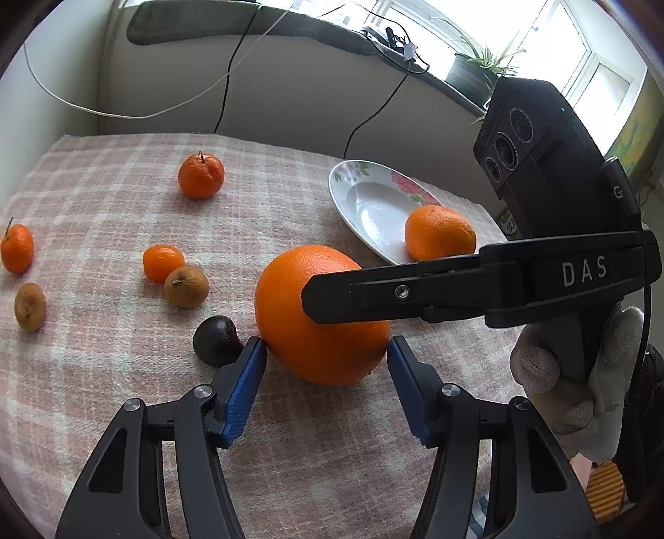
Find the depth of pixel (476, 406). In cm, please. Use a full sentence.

The z-distance from the camera to pixel (476, 406) is 6.3 centimeters.

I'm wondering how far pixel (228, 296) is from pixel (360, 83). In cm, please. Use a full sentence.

distance from pixel (360, 83) to pixel (228, 296) is roughly 41.7 centimeters

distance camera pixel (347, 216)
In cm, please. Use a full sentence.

Seen from the camera, pixel (347, 216) lies at a depth of 21.6 centimeters.

